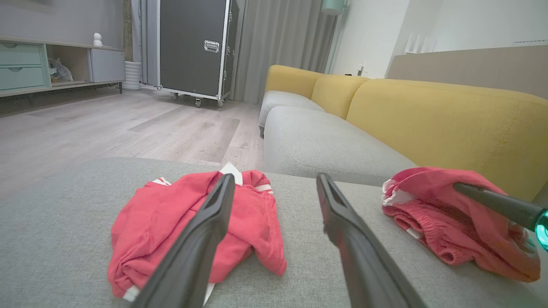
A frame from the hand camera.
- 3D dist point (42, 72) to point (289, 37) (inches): 115
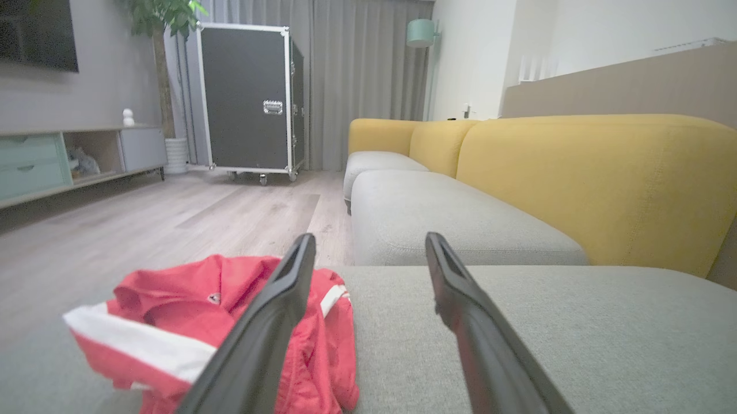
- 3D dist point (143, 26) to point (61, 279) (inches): 104
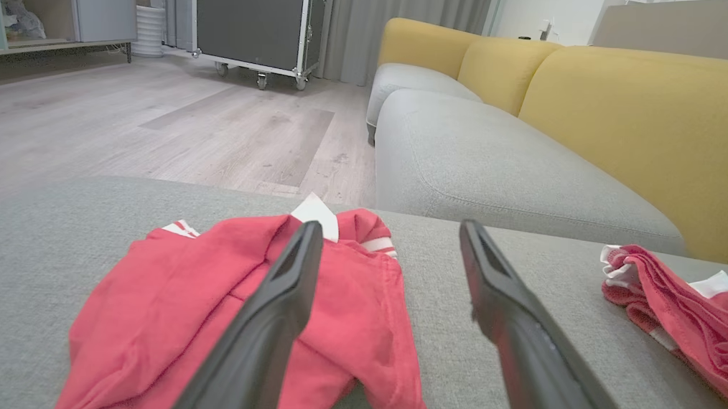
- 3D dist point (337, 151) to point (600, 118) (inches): 41
